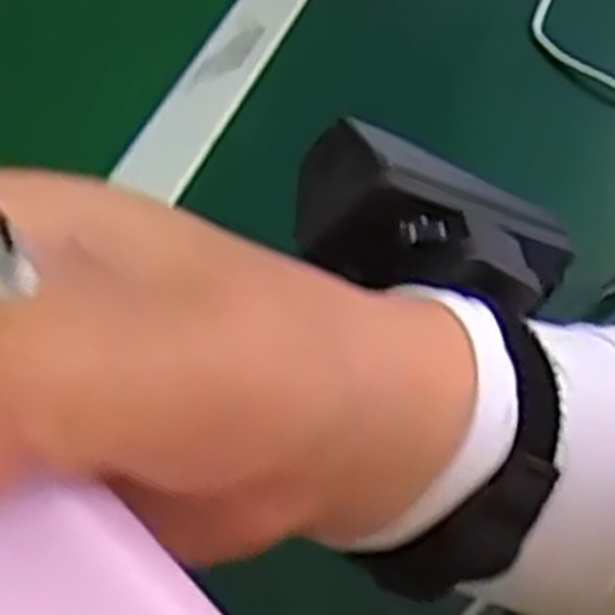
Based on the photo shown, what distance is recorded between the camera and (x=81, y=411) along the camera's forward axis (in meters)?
0.150

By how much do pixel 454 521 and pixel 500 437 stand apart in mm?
23

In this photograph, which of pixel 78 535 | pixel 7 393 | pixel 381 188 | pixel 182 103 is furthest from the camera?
pixel 182 103

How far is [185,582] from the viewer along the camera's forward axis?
0.176 m

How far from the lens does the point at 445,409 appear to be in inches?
8.70

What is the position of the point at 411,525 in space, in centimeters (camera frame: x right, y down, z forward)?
(2.2, 4.5, 23.8)

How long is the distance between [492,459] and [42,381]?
0.115 meters

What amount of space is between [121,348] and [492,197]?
144 millimetres

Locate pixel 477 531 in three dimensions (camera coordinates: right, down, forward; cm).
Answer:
(3.6, 4.8, 24.6)

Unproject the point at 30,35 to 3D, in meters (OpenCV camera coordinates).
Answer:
(-0.266, -0.263, 1.119)

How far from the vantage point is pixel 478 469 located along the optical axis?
0.234 meters

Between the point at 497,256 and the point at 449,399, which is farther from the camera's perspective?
the point at 497,256

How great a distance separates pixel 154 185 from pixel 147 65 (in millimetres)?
447

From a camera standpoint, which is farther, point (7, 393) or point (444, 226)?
point (444, 226)

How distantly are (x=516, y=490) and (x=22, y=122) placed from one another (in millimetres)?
977

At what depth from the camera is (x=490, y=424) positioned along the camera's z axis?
0.231m

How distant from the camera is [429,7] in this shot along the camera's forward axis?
0.774 meters

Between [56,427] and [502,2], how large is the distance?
2.318ft

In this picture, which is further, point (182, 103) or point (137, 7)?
point (137, 7)

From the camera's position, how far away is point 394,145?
0.876 ft

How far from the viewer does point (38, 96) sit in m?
1.143

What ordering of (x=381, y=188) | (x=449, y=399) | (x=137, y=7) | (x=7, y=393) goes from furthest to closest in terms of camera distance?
(x=137, y=7) > (x=381, y=188) > (x=449, y=399) > (x=7, y=393)

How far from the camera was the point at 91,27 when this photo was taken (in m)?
1.115
